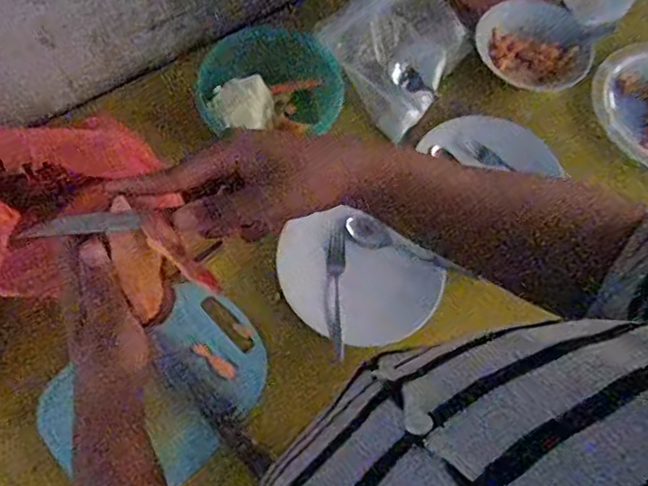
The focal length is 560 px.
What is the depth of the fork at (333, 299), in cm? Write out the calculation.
Endpoints: (341, 224), (337, 358)
Real size: about 16.3 cm
Size in the image = sqrt((341 - 337)^2 + (358 - 224)^2) = 134 px
Distance = focal length * real size / size in the image = 560 * 16.3 / 134 = 68.1 cm
